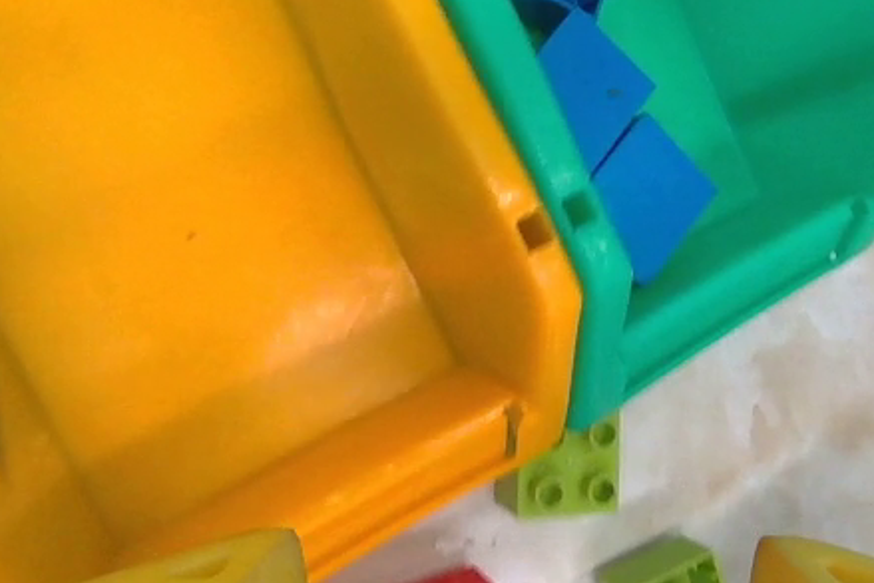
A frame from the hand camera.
Input: Suppose I mirror this picture across its vertical axis. Would the orange container at column 198, row 201 then appear on the right or left?
A) left B) right
Output: B) right
Input: Suppose you trimmed away the left half of the picture. Would most of the orange container at column 198, row 201 remain?
A) no B) yes
Output: A) no
